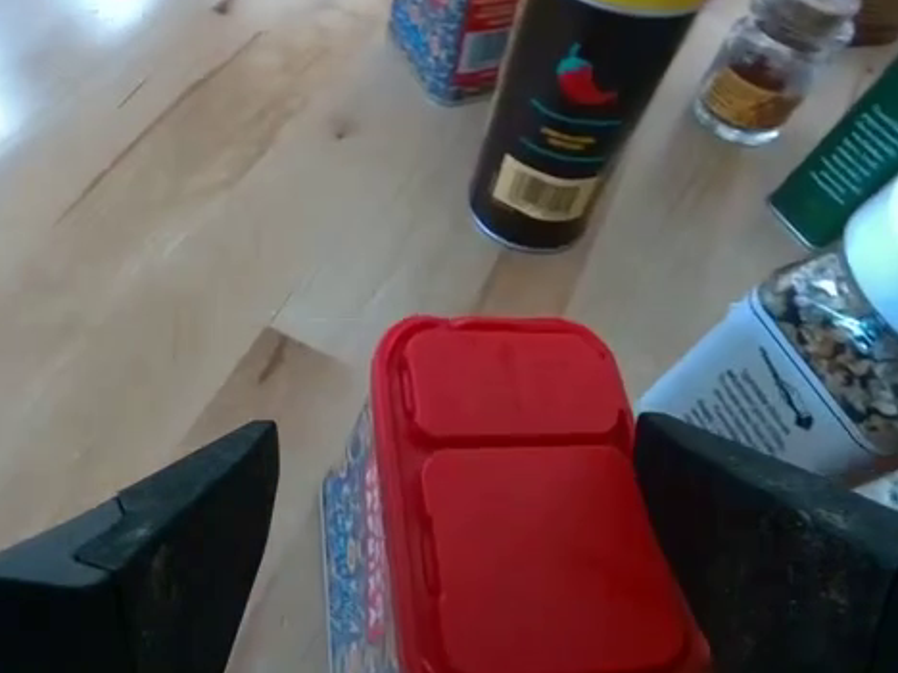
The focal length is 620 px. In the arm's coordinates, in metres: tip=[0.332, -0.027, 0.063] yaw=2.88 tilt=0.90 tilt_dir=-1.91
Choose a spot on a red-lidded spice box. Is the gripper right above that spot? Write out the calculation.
Red-lidded spice box: at (513, 487)
Spot straight below the gripper: (449, 445)
Gap right in the picture ~ 0.007 m
Gap up in the picture ~ -0.011 m
Picture right, in the arm's axes = (cos(yaw), sin(yaw)) = (cos(2.88), sin(2.88)) = (-0.966, 0.259)
Picture up, in the arm's axes = (-sin(yaw), cos(yaw)) = (-0.259, -0.966)
Move = gap right * picture right + gap up * picture up = 0.007 * (-0.966, 0.259) + (-0.011) * (-0.259, -0.966) = (-0.004, 0.012) m
Target = tip + move = (0.332, -0.027) + (-0.004, 0.012) = (0.328, -0.015) m
Distance to move = sqrt((-0.004)**2 + 0.012**2) = 0.013 m
Lined up (within 0.02 m)? 0.013 < 0.02, so yes
